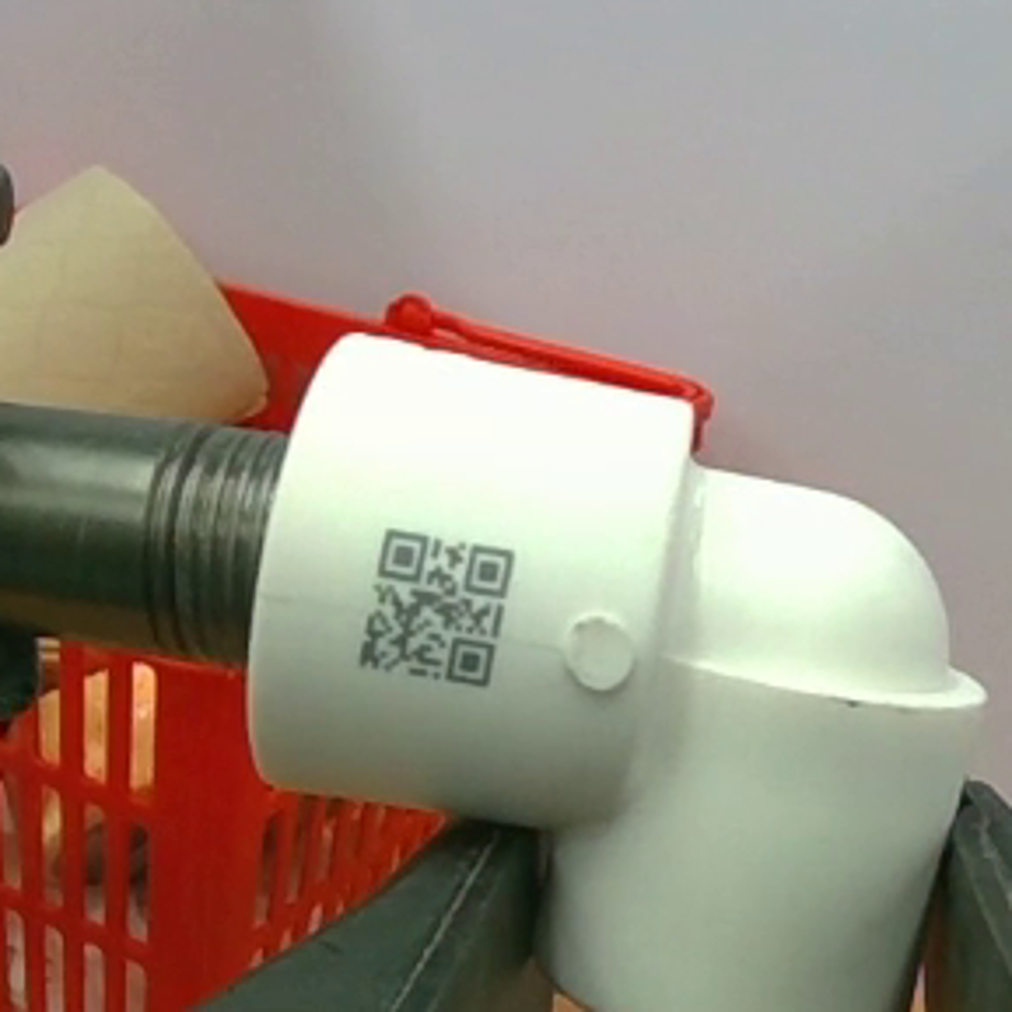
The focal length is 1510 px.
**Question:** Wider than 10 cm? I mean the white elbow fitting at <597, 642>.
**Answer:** no

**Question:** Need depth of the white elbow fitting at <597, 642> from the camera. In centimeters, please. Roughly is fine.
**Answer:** 11 cm

